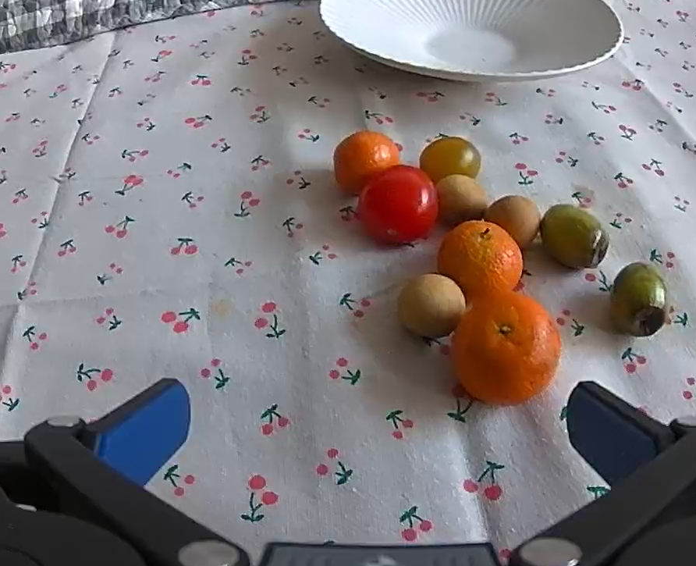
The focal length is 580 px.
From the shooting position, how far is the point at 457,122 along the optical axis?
344 mm

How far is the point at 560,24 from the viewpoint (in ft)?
1.278

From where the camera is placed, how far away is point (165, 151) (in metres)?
0.342

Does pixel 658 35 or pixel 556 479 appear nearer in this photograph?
pixel 556 479

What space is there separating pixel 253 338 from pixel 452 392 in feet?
0.288

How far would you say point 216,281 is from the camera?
27.2 cm

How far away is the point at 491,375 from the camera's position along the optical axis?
0.676ft

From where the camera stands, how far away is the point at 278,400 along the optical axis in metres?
0.230

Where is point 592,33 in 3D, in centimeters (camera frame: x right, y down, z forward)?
(17.6, -17.9, 36.4)

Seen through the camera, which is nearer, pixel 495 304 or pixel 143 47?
pixel 495 304

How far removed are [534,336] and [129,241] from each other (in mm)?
208

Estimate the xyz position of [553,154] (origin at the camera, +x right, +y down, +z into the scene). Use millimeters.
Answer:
(121, -75, 321)

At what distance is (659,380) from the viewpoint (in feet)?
0.725

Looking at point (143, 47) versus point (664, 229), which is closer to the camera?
point (664, 229)

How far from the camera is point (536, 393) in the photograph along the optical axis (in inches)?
8.30

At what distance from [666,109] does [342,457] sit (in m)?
0.320

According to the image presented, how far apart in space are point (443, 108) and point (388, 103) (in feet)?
0.118

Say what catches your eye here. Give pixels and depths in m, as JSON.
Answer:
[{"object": "yellow-green tomato", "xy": [450, 159], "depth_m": 0.293}, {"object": "empty white ribbed plate", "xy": [470, 17], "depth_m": 0.422}, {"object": "cherry-print cloth", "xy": [151, 208], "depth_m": 0.309}, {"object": "red tomato", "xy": [398, 204], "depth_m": 0.265}]
